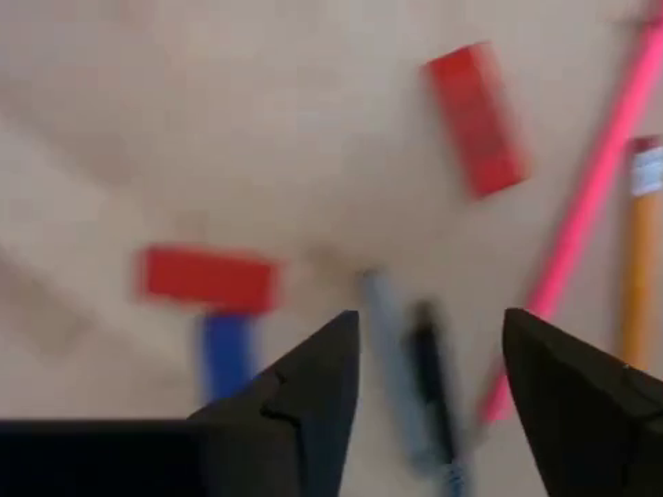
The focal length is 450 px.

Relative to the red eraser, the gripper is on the left.
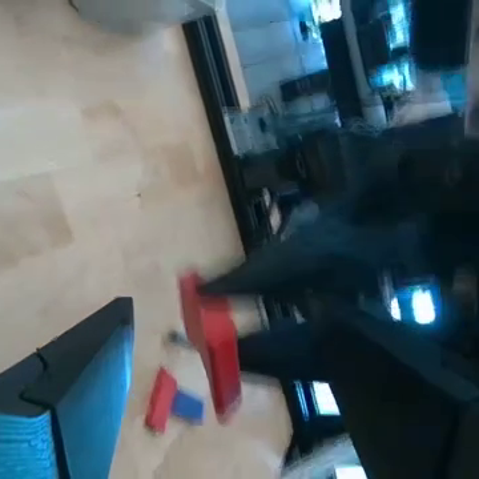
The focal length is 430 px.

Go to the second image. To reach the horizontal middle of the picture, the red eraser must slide right.
